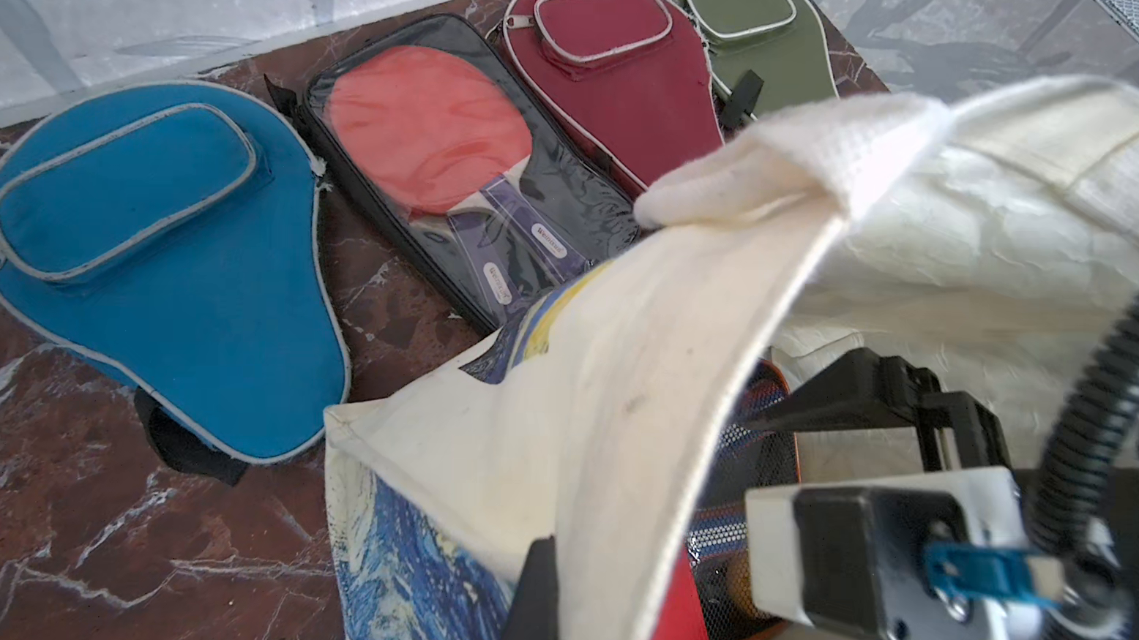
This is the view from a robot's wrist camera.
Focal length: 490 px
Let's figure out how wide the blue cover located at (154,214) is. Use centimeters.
Maybe 24.9 centimeters.

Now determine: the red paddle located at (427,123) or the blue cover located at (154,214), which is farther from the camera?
The red paddle, I'd say.

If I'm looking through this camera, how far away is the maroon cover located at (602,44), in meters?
Looks like 0.463 meters.

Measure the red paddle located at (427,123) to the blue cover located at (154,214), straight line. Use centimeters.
I'd say 19.5 centimeters.

